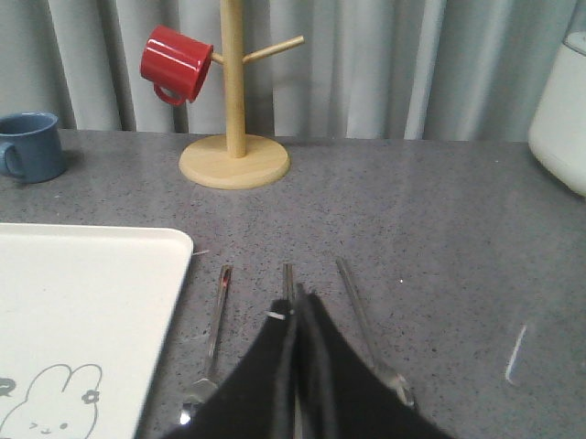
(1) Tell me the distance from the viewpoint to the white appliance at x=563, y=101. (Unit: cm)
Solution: 55.0 cm
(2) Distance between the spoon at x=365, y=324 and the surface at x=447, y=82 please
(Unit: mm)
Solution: 449 mm
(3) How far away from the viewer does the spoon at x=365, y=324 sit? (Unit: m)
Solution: 0.373 m
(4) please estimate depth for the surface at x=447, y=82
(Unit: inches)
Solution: 26.6 in
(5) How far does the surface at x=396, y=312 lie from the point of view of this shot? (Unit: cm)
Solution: 39.1 cm
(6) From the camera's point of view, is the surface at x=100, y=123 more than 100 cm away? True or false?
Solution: False
